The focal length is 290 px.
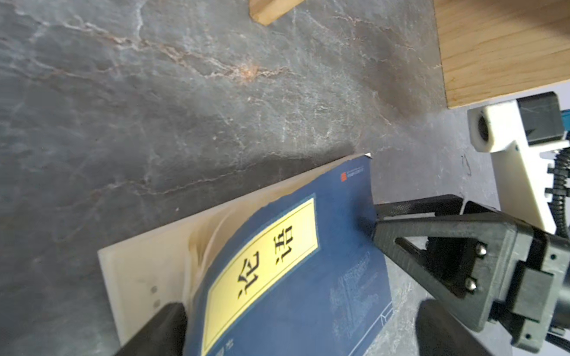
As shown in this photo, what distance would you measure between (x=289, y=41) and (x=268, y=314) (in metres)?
0.165

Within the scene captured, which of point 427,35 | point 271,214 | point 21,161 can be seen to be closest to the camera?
point 21,161

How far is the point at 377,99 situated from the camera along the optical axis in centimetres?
28.8

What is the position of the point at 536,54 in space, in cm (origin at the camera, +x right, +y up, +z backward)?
(33.3, 15.3, -36.0)

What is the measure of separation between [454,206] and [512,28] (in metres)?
0.317

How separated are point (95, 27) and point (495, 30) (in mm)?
492

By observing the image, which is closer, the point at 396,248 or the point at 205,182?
the point at 205,182

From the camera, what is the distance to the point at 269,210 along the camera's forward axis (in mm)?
151

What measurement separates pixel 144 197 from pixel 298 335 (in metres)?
0.109

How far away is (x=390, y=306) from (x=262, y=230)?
16.2 centimetres

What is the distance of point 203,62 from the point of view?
15.6 centimetres

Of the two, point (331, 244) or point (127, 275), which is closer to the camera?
point (127, 275)

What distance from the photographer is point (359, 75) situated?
0.268 m

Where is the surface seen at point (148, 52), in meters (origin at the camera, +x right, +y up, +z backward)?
(-0.064, 0.056, -0.137)

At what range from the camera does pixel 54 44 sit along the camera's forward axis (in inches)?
4.45

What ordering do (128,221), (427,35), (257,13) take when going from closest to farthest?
(128,221) → (257,13) → (427,35)

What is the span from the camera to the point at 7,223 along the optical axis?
0.337 ft

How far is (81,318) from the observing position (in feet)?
0.378

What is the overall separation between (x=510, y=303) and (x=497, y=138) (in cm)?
9.5

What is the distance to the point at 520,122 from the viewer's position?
0.181 m

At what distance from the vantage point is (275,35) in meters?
0.195

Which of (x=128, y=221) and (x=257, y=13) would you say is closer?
(x=128, y=221)

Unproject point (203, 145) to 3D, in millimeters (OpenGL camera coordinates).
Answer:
(-42, 16, -153)
